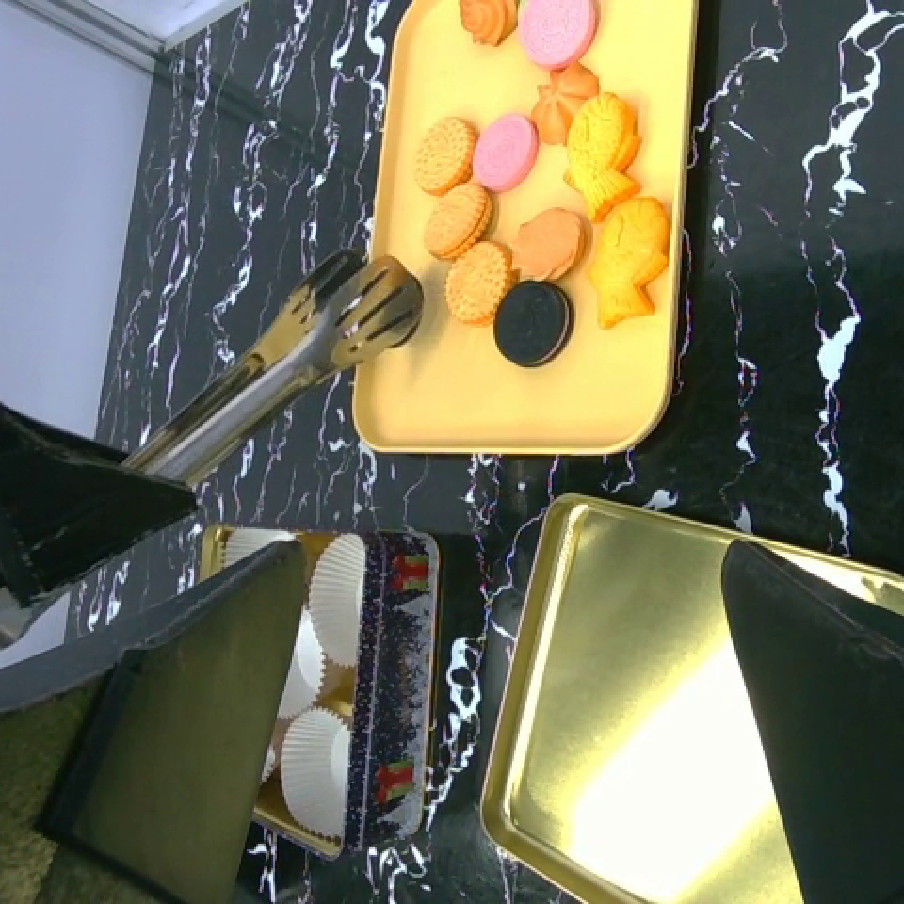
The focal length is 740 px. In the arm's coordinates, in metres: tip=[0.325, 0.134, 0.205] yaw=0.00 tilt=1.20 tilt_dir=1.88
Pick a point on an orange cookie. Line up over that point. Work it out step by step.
Orange cookie: pixel (481, 277)
Going straight down, the gripper lands at: (813, 587)
Gap right in the image ≈ -0.159 m
Gap up in the image ≈ 0.176 m
Image right, in the arm's axes = (cos(yaw), sin(yaw)) = (cos(0.00), sin(0.00)) = (1.000, 0.000)
Image up, in the arm's axes = (-sin(yaw), cos(yaw)) = (0.000, 1.000)
Move = gap right × image right + gap up × image up = -0.159 × (1.000, 0.000) + 0.176 × (0.000, 1.000) = (-0.159, 0.176) m
Target = tip + move = (0.325, 0.134) + (-0.159, 0.176) = (0.166, 0.310) m
Length of the move = √((-0.159)² + 0.176²) = 0.237 m
Lined up before moving (within 0.02 m)? 0.237 ≥ 0.02, so no
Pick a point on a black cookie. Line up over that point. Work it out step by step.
Black cookie: pixel (535, 319)
Going straight down, the gripper lands at: (813, 587)
Gap right in the image ≈ -0.123 m
Gap up in the image ≈ 0.142 m
Image right, in the arm's axes = (cos(yaw), sin(yaw)) = (cos(0.00), sin(0.00)) = (1.000, 0.000)
Image up, in the arm's axes = (-sin(yaw), cos(yaw)) = (0.000, 1.000)
Move = gap right × image right + gap up × image up = -0.123 × (1.000, 0.000) + 0.142 × (0.000, 1.000) = (-0.123, 0.142) m
Target = tip + move = (0.325, 0.134) + (-0.123, 0.142) = (0.202, 0.276) m
Length of the move = √((-0.123)² + 0.142²) = 0.188 m
Lined up before moving (within 0.02 m)? 0.188 ≥ 0.02, so no
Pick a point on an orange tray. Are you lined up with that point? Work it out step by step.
Orange tray: pixel (443, 394)
Going straight down, the gripper lands at: (813, 587)
Gap right in the image ≈ -0.200 m
Gap up in the image ≈ 0.119 m
Image right, in the arm's axes = (cos(yaw), sin(yaw)) = (cos(0.00), sin(0.00)) = (1.000, 0.000)
Image up, in the arm's axes = (-sin(yaw), cos(yaw)) = (0.000, 1.000)
Move = gap right × image right + gap up × image up = -0.200 × (1.000, 0.000) + 0.119 × (0.000, 1.000) = (-0.200, 0.119) m
Target = tip + move = (0.325, 0.134) + (-0.200, 0.119) = (0.125, 0.253) m
Length of the move = √((-0.200)² + 0.119²) = 0.233 m
Lined up (within 0.02 m)? 0.233 ≥ 0.02, so no
